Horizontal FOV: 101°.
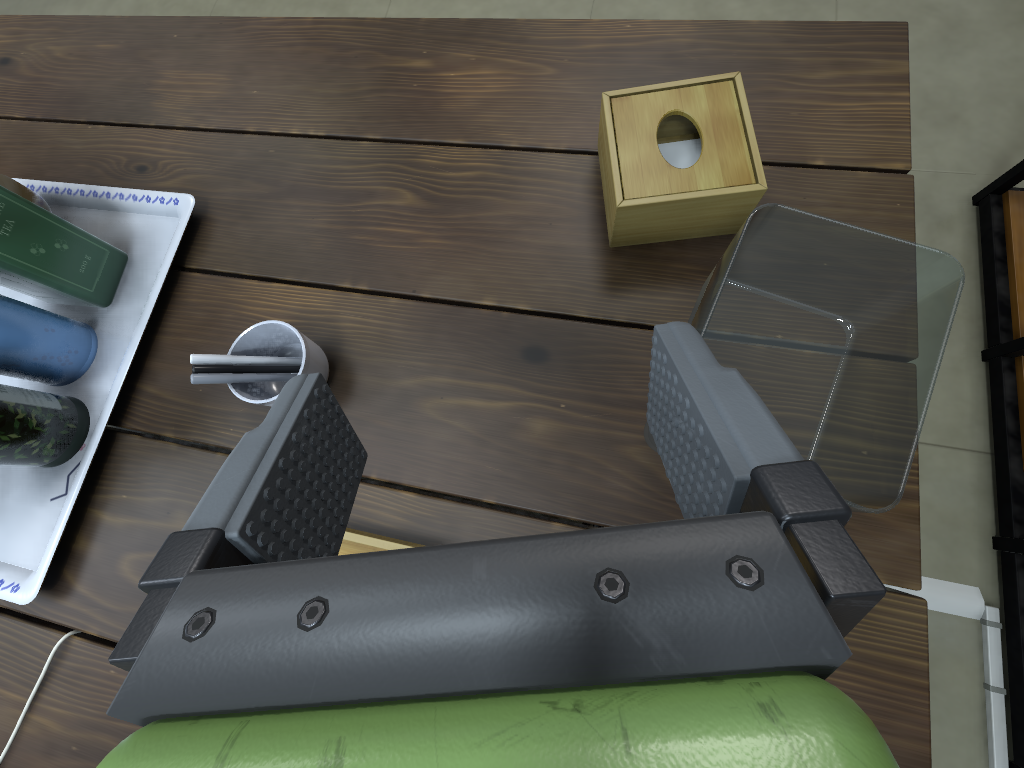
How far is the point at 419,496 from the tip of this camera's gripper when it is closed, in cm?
32.8

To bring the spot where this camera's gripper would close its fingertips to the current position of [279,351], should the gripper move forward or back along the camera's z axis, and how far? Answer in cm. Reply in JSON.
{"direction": "forward", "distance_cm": 34.3}

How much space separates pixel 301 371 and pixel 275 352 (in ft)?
0.29

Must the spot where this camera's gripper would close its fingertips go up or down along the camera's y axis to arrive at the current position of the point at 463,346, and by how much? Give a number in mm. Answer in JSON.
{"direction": "up", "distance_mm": 45}

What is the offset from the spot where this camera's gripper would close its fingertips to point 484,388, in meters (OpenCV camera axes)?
(-0.024, 0.001, 0.316)

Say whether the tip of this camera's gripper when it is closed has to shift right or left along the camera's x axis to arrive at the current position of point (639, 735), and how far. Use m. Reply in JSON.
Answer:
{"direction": "right", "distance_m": 0.019}

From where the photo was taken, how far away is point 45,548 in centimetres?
44.9

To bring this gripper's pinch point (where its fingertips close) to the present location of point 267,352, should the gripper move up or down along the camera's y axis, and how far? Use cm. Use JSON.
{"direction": "up", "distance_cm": 3.9}

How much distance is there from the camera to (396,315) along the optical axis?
48.1 cm

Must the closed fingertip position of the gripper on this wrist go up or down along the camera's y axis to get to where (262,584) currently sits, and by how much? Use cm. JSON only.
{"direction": "down", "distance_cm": 2.7}

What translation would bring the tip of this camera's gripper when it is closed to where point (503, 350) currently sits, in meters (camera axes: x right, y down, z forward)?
(-0.004, -0.040, 0.323)

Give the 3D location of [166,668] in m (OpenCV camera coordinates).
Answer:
(-0.048, 0.040, 0.059)

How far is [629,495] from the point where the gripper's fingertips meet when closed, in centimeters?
31.3

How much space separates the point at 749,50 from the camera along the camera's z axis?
50.8 cm

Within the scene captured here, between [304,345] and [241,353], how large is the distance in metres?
0.08

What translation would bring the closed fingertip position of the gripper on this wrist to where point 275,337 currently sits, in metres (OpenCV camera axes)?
(-0.249, -0.054, 0.323)

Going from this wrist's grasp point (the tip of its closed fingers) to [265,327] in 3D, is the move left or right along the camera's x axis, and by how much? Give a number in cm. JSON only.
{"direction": "left", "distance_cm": 24.8}

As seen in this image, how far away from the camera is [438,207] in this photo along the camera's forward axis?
0.51 metres

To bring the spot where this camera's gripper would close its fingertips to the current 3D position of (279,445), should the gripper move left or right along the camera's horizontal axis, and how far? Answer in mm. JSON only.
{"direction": "left", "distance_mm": 50}

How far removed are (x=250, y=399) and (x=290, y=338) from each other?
8.4 cm
